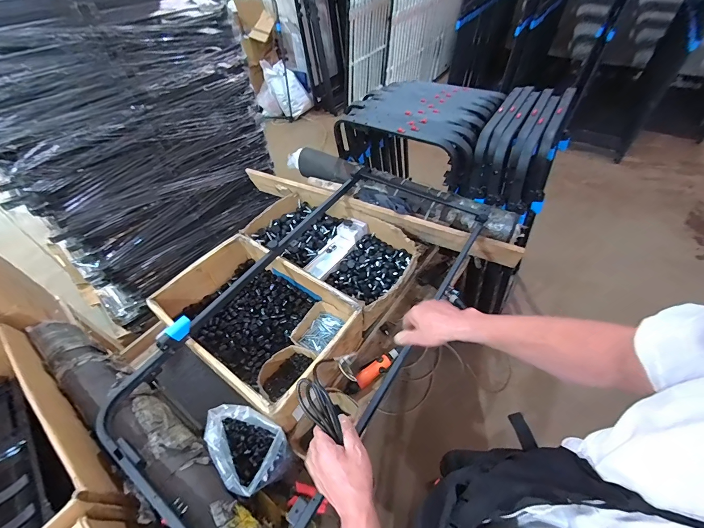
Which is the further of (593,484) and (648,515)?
(593,484)

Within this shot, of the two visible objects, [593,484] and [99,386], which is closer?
[593,484]

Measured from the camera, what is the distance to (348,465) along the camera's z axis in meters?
0.477

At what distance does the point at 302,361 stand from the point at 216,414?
251 mm

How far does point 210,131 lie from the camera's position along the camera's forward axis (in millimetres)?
1475

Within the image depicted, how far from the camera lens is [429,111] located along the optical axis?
1.179 meters

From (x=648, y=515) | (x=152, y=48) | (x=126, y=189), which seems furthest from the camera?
(x=126, y=189)

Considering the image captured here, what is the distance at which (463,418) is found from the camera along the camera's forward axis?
147.4 centimetres

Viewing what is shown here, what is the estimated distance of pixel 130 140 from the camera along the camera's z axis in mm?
1248

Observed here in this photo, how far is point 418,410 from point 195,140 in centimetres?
163.2

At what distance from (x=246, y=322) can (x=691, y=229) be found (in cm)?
276.2

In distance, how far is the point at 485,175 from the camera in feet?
3.530

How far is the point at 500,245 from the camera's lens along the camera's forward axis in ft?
3.184

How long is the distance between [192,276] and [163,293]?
0.096m

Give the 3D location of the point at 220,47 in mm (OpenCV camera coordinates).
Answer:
(-566, -938, 1347)

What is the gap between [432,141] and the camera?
1.012m

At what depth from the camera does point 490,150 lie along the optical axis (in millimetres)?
1036

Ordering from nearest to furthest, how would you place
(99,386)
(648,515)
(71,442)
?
(648,515) → (71,442) → (99,386)

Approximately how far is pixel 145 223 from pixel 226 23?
3.131ft

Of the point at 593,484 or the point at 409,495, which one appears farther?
the point at 409,495

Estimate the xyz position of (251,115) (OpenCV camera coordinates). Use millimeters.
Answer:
(-505, -752, 1575)

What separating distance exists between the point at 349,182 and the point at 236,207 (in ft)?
2.860

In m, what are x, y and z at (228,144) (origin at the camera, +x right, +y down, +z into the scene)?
(-0.622, -0.598, 1.568)
